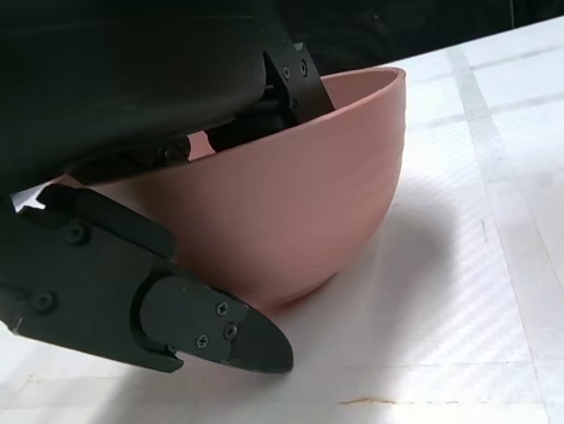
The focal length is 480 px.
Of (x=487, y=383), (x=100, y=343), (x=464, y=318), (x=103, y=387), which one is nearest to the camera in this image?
(x=100, y=343)

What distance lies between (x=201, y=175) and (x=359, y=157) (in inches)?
1.64

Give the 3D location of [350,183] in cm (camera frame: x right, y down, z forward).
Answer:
(1.8, -0.8, 12.8)

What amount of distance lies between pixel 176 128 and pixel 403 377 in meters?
0.088

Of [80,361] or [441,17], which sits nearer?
[80,361]

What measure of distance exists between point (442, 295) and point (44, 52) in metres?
0.127

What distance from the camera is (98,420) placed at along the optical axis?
14.6 cm

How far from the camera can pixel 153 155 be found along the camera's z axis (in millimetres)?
127

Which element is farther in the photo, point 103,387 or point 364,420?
point 103,387

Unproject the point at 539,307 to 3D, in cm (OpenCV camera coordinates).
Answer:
(7.1, 2.6, 13.2)

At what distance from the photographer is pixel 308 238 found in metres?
0.131

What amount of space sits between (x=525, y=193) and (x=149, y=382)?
15.3cm

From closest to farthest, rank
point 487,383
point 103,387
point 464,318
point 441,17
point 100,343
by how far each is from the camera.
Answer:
1. point 100,343
2. point 487,383
3. point 464,318
4. point 103,387
5. point 441,17

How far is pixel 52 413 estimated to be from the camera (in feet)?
0.512

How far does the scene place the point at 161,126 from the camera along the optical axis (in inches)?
2.96

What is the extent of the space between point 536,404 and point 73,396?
141 millimetres

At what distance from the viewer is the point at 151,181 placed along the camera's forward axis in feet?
0.382

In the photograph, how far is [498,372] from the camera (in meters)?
0.117

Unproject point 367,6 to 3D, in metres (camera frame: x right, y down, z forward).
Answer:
(0.128, -0.306, 0.722)

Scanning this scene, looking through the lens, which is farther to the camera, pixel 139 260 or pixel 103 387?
pixel 103 387

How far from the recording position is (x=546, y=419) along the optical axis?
103mm

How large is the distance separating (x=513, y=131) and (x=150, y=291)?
20.5 centimetres

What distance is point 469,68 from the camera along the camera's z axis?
1.147ft
